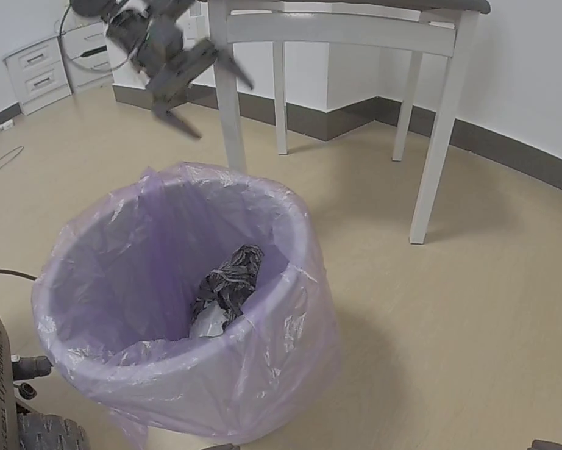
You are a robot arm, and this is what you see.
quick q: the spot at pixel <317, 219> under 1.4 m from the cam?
Yes.
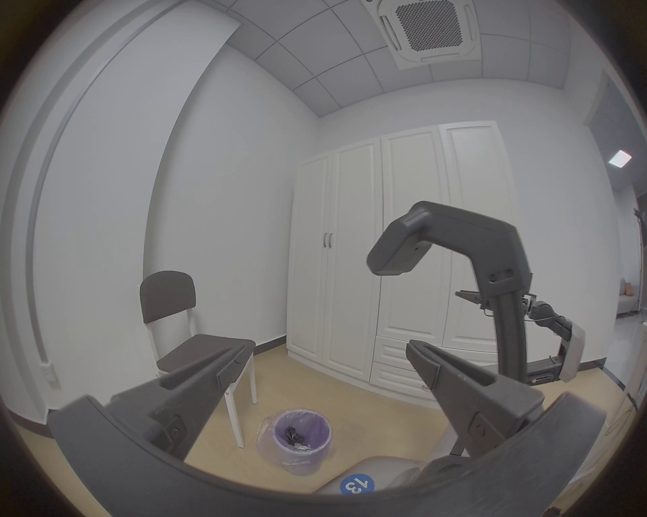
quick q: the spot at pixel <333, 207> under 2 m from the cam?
Yes.
